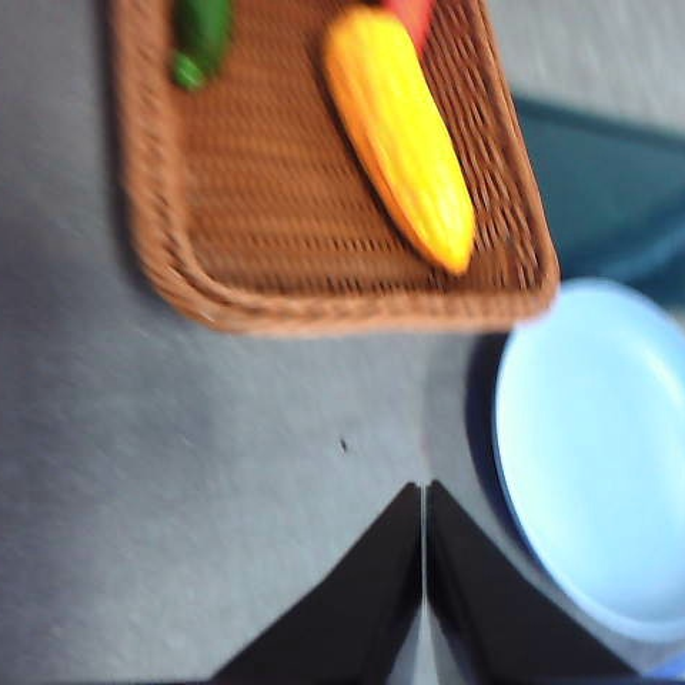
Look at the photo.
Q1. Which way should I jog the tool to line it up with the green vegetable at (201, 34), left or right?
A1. left

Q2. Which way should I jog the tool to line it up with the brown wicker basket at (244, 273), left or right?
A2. left

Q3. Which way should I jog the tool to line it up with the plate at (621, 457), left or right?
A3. right

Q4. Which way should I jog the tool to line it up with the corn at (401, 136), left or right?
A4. left

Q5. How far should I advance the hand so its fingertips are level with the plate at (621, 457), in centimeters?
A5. 24.4 cm

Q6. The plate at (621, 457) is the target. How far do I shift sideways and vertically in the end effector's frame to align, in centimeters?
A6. right: 12.0 cm, down: 13.5 cm

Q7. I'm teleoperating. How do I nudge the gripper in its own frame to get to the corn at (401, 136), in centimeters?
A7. left: 1.2 cm, up: 5.5 cm, forward: 23.1 cm

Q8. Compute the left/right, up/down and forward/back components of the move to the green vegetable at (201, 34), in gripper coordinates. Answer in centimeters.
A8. left: 10.0 cm, up: 9.8 cm, forward: 21.4 cm

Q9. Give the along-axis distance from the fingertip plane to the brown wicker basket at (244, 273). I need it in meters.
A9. 0.183 m

